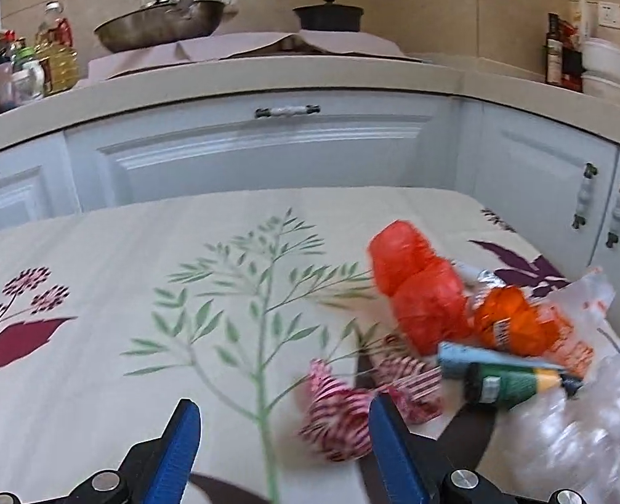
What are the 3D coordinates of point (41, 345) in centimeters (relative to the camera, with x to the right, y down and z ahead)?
(-18.9, 5.9, 21.2)

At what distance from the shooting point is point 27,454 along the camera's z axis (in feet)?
0.439

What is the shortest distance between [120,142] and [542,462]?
0.680 meters

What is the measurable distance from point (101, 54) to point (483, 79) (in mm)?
1027

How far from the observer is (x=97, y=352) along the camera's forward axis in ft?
0.685

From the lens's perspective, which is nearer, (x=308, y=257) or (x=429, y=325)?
(x=429, y=325)

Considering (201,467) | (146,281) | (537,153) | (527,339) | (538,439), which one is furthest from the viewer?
(537,153)

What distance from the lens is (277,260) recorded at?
1.018 feet

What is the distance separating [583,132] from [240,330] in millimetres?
638

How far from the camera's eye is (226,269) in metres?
0.299

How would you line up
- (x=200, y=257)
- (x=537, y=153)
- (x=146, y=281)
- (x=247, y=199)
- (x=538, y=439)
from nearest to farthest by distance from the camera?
(x=538, y=439)
(x=146, y=281)
(x=200, y=257)
(x=247, y=199)
(x=537, y=153)

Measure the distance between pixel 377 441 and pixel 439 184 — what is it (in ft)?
2.749

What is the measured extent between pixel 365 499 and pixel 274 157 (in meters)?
0.631

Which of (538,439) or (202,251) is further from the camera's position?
(202,251)

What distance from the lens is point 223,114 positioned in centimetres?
62.0

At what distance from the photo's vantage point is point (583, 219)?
1.745 feet

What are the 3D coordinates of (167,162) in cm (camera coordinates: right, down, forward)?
(-24.7, -16.4, 62.4)

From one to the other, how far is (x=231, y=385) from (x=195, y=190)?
53.5 centimetres

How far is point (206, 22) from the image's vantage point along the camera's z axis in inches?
28.50

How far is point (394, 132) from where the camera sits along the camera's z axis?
0.759 m

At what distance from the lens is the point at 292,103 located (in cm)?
65.3

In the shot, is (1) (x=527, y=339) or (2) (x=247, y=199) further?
(2) (x=247, y=199)

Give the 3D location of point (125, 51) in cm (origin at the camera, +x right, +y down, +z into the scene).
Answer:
(-40.1, -47.6, 70.0)
